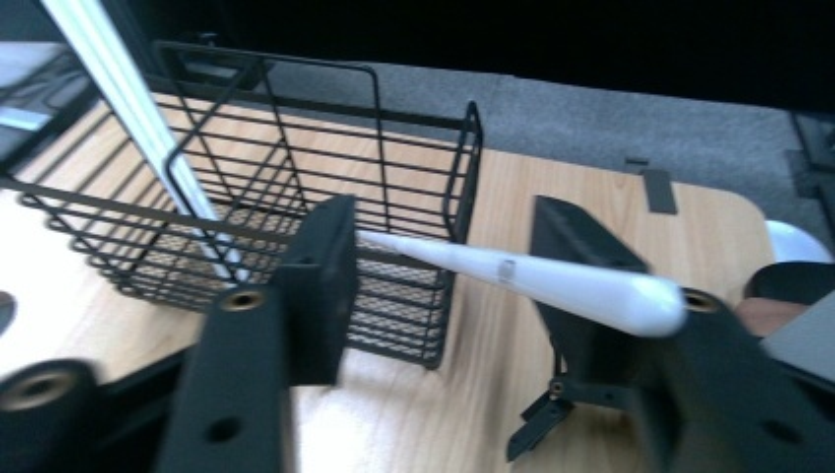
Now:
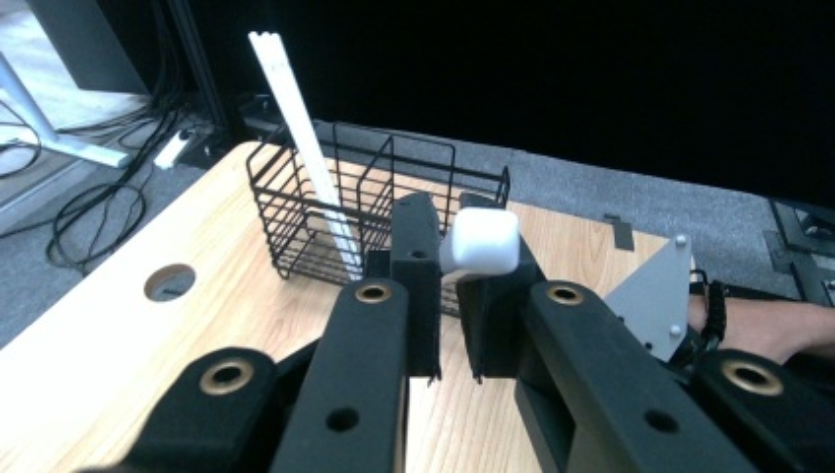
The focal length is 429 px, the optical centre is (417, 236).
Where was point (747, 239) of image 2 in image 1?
[766, 162]
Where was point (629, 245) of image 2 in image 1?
[669, 206]
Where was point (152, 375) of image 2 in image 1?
out of view
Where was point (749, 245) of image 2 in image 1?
[768, 168]
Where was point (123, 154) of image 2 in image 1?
[48, 117]
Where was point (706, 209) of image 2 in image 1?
[719, 131]
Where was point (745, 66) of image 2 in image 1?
out of view
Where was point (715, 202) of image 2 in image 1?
[729, 121]
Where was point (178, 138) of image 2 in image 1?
hidden
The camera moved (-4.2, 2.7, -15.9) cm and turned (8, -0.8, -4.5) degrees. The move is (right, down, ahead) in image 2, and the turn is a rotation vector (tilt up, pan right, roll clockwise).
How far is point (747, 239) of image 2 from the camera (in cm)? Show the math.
Match in image 1: (766, 162)
Lens distortion: small
Without the rotation = (766, 162) rotated by (-8, 0.8, 4.5) degrees = (775, 250)
Disparity in x = 775 - 747 = 28 px
Pixels from centre = 775 - 417 = 358 px
Depth = (focal length * move right - pixels from centre * move ahead) / disparity = (429 * (-4.2) - 358 * (-15.9)) / 28 = (-1801.8 - (-5692.2)) / 28 = 3890.4 / 28 = 138.9 cm
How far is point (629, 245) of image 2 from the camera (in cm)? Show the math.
Match in image 1: (669, 206)
Lens distortion: small
Without the rotation = (669, 206) rotated by (-8, 0.8, 4.5) degrees = (677, 286)
Disparity in x = 677 - 629 = 48 px
Pixels from centre = 677 - 417 = 260 px
Depth = (focal length * move right - pixels from centre * move ahead) / disparity = (429 * (-4.2) - 260 * (-15.9)) / 48 = (-1801.8 - (-4134)) / 48 = 2332.2 / 48 = 48.6 cm
